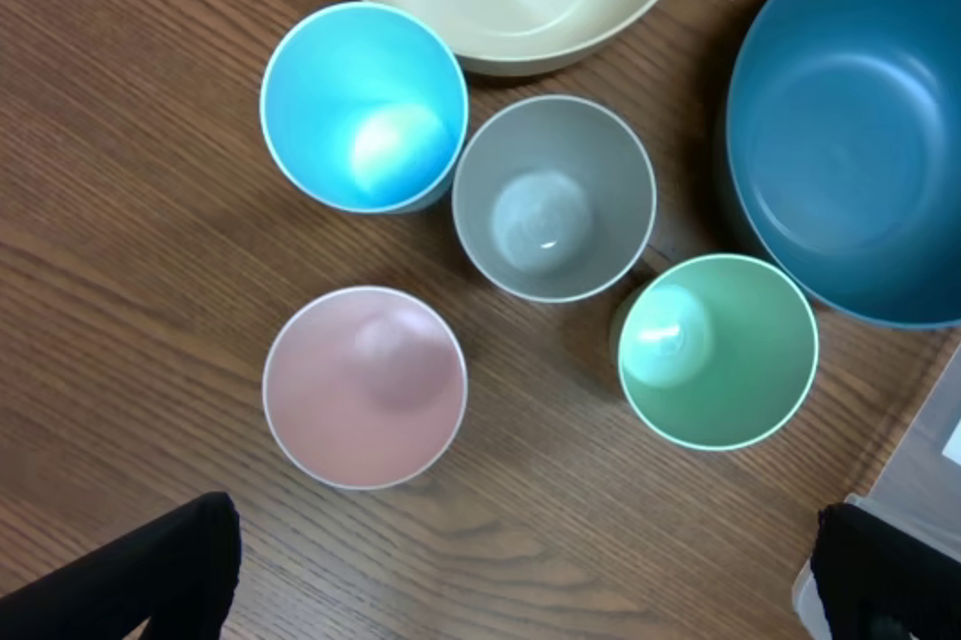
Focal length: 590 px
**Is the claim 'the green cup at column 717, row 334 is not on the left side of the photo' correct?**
yes

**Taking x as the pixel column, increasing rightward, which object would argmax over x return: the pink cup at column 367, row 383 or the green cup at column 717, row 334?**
the green cup

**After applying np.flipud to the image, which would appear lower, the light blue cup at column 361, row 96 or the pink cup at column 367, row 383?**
the light blue cup

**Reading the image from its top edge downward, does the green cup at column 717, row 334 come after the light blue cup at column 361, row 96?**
yes

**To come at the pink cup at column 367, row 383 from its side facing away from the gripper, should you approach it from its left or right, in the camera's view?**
left

